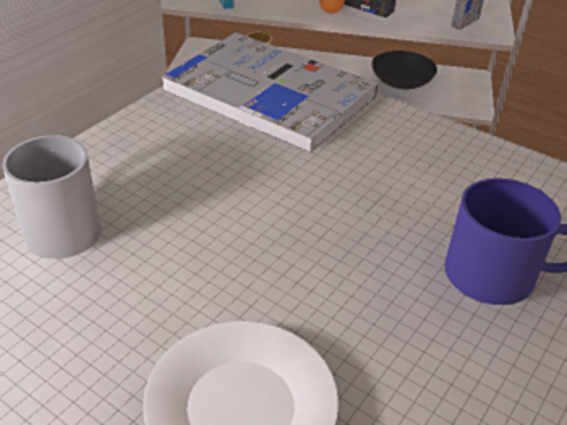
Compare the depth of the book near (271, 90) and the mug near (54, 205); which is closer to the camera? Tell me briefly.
That would be the mug.
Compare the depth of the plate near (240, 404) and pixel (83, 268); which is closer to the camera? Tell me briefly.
That would be the plate near (240, 404).
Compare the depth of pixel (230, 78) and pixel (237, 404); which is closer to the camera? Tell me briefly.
That would be pixel (237, 404).
